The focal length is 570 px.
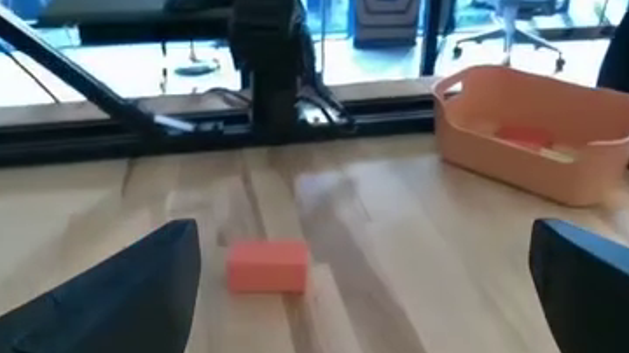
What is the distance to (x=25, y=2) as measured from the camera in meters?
2.989

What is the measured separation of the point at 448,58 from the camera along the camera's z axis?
345.2 cm

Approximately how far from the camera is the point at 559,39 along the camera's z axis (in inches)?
142.53

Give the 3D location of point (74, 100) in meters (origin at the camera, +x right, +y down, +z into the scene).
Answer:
(-0.318, -0.101, 0.751)

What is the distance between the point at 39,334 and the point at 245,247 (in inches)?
14.93

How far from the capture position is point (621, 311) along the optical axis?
0.080m

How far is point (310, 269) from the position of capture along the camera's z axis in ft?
1.527

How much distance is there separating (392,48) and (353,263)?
10.884 feet

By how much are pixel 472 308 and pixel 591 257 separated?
361 mm

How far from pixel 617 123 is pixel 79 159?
1.907ft

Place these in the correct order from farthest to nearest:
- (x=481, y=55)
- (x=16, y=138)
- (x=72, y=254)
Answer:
(x=481, y=55), (x=16, y=138), (x=72, y=254)

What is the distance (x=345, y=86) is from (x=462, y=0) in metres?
3.069

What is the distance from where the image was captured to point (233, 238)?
19.76 inches

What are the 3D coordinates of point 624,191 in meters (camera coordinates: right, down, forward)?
(0.318, 0.015, 0.580)

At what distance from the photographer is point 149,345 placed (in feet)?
0.275

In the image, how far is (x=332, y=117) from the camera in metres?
0.670

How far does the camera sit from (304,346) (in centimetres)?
39.5

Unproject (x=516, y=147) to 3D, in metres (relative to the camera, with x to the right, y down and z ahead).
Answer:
(0.197, -0.029, 0.553)

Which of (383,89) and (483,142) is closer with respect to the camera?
(483,142)

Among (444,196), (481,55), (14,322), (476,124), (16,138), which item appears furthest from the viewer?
(481,55)

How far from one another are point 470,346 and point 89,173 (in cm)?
41.1

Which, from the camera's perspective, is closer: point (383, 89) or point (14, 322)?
point (14, 322)

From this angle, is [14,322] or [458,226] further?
[458,226]
